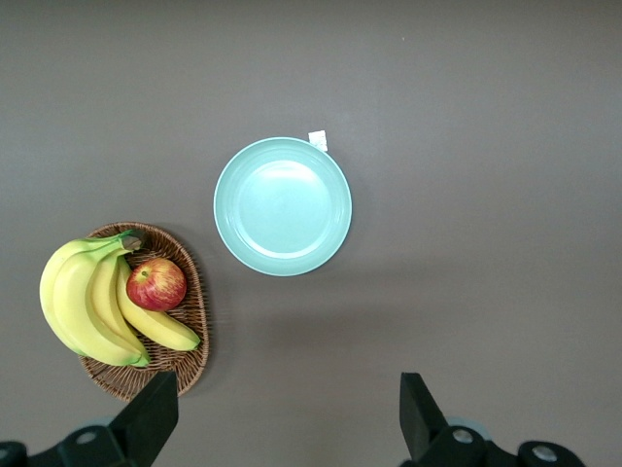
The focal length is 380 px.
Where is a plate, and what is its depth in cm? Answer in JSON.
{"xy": [283, 205], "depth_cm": 55.6}
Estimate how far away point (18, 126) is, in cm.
56.6
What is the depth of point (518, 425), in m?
0.582
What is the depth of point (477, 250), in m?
0.557
